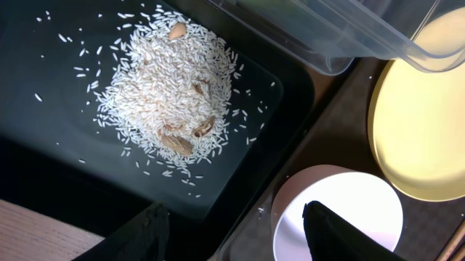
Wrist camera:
Relative to the end effector, the white bowl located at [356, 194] falls on the right.
The off-center distance of the black tray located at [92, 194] from the gripper centerline is twelve centimetres left.
